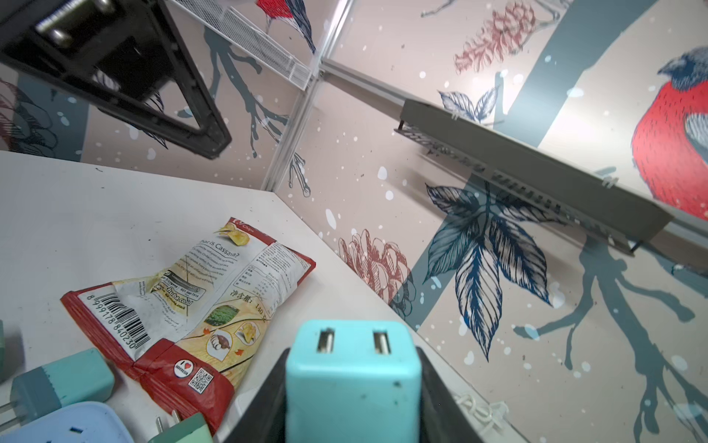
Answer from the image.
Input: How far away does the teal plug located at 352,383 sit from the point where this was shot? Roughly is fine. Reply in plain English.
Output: The teal plug located at 352,383 sits about 70 millimetres away.
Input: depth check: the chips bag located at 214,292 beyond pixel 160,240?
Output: no
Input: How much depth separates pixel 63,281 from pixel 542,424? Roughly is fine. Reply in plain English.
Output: It's 188 millimetres deeper.
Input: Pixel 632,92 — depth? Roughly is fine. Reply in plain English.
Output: Around 430 millimetres.
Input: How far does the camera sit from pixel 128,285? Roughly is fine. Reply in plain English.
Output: 275 millimetres from the camera.
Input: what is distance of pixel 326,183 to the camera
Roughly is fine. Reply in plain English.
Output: About 778 millimetres.
